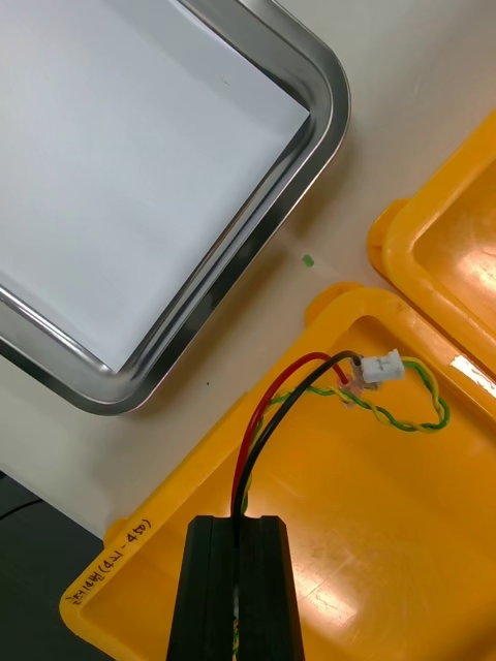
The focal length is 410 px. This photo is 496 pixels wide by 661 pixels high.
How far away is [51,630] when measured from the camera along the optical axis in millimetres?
1152

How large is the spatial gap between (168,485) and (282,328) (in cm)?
12.4

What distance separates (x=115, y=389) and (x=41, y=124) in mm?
175

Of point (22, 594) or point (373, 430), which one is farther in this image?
point (22, 594)

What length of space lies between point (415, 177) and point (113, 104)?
190 mm

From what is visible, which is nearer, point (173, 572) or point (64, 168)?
point (64, 168)

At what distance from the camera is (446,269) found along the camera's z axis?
25.9cm

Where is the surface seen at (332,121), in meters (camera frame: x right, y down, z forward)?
(0.049, -0.110, 0.213)

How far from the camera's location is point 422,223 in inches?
7.52

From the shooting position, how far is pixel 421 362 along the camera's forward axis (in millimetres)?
216

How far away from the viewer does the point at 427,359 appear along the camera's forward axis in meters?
0.21

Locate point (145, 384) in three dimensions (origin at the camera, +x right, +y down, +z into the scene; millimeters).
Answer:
(-61, 35, 263)

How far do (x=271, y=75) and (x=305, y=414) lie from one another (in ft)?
0.71

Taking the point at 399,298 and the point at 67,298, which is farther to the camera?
the point at 67,298

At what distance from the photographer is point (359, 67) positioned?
0.765 ft

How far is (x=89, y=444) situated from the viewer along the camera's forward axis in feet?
1.04

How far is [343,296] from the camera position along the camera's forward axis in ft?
0.67

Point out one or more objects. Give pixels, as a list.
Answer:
- cable (376, 367)
